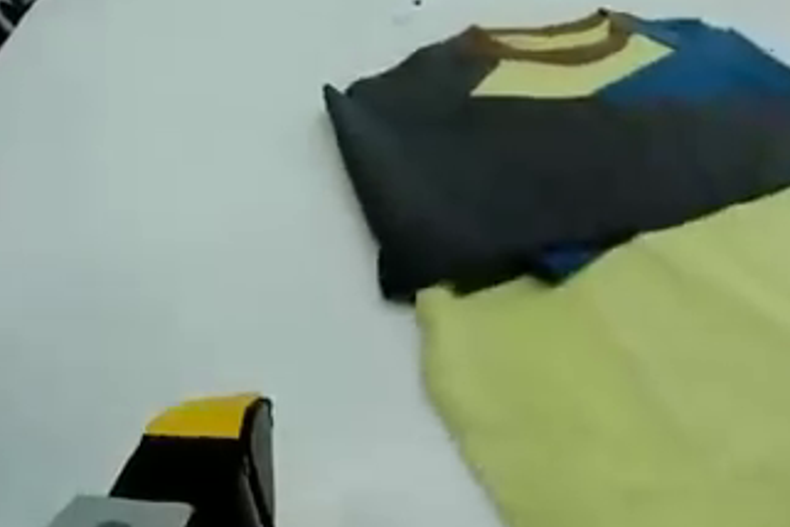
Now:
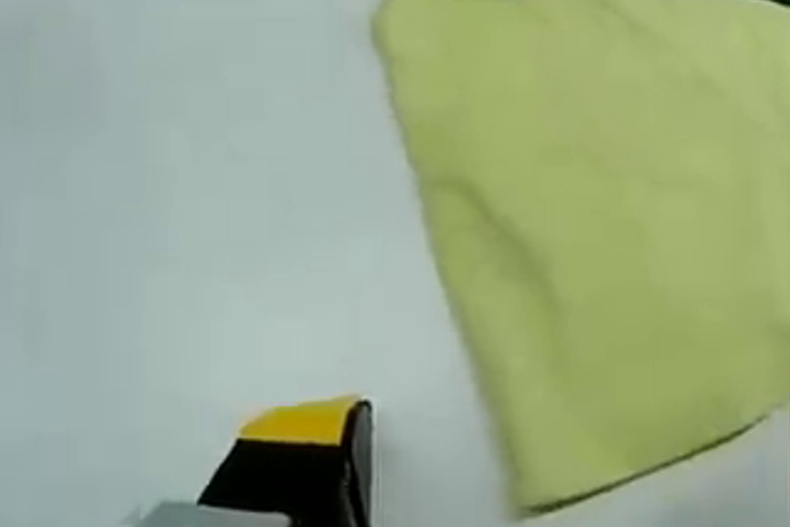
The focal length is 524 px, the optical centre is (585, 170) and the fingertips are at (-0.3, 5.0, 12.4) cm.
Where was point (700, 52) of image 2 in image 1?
[759, 289]
